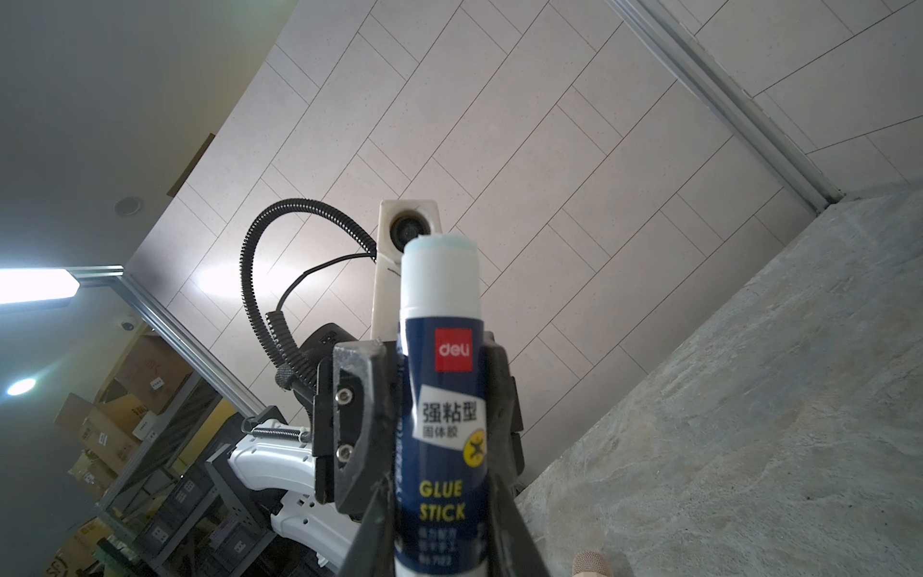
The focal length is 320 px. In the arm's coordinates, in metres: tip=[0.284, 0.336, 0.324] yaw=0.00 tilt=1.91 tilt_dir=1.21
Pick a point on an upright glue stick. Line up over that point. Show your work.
Upright glue stick: pixel (442, 400)
Spot straight below the gripper: (441, 496)
Error right in the picture ≈ 0.021 m
Error up in the picture ≈ -0.016 m, ignoring height (the point only appears above the landing spot because of the viewpoint)
Picture right, in the arm's axes = (cos(yaw), sin(yaw)) = (cos(0.00), sin(0.00)) = (1.000, 0.000)
Picture up, in the arm's axes = (-sin(yaw), cos(yaw)) = (0.000, 1.000)
Move = error right × picture right + error up × picture up = 0.021 × (1.000, 0.000) + (-0.016) × (0.000, 1.000) = (0.021, -0.016) m
Goal = tip + move = (0.284, 0.336) + (0.021, -0.016) = (0.305, 0.320) m
Length of the move = √(0.021² + (-0.016)²) = 0.026 m
Lined up already (within 0.02 m)? 0.026 ≥ 0.02, so no
